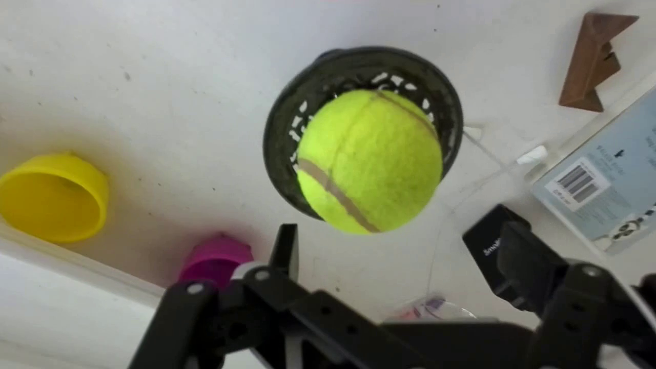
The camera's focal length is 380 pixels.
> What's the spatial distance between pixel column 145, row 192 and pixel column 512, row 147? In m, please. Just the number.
0.279
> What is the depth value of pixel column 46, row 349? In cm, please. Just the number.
25.4
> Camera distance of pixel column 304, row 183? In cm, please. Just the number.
15.4
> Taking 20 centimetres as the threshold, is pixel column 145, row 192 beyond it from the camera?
Yes
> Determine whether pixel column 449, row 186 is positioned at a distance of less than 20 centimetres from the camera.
No
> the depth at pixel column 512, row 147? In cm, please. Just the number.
29.3
